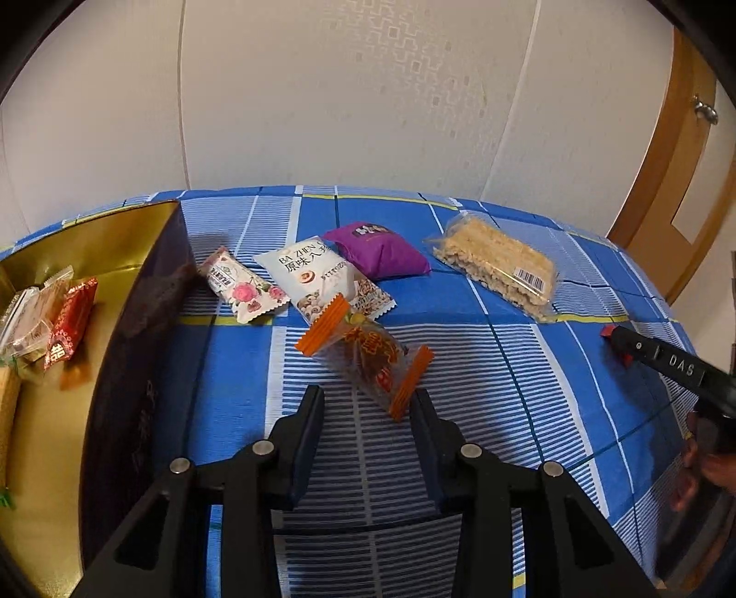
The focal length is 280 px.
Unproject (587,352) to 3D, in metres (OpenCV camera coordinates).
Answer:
(0.177, 0.025, 0.173)

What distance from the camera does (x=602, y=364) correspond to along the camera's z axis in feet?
0.55

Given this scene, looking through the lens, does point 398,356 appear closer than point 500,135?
Yes

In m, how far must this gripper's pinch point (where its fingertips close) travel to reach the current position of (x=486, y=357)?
0.08

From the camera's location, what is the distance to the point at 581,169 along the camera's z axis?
314 millimetres

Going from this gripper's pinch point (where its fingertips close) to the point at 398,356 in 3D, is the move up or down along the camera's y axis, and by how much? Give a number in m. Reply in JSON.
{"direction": "up", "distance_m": 0.019}

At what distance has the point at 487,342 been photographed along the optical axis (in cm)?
16.6

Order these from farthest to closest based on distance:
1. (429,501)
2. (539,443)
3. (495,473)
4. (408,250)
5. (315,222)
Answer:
(315,222) → (408,250) → (539,443) → (429,501) → (495,473)

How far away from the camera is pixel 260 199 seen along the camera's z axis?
0.24 metres

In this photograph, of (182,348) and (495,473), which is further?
(182,348)

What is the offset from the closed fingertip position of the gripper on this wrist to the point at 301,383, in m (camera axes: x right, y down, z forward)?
(-0.031, -0.004, 0.002)

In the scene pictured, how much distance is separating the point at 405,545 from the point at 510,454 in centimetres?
6.9

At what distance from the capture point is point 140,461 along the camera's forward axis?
79 mm

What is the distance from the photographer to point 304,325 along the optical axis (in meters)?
0.16

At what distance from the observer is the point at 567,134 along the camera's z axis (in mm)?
268

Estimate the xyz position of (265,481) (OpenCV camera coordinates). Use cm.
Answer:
(-2.8, 4.5, 6.5)

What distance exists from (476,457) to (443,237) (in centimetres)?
17.5

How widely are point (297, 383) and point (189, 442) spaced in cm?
6.2

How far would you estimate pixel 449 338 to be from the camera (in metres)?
0.16

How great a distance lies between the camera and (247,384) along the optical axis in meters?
0.13

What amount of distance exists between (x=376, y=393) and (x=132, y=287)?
0.387 feet

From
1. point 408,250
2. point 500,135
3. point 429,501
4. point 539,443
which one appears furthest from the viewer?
point 500,135

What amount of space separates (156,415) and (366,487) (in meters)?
0.11

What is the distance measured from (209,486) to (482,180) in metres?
0.42

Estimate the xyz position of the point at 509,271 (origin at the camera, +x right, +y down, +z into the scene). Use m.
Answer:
(0.106, -0.036, 0.186)

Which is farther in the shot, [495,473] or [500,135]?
[500,135]

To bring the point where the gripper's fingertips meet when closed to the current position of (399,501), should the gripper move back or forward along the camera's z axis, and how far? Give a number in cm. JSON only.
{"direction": "back", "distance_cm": 2.9}
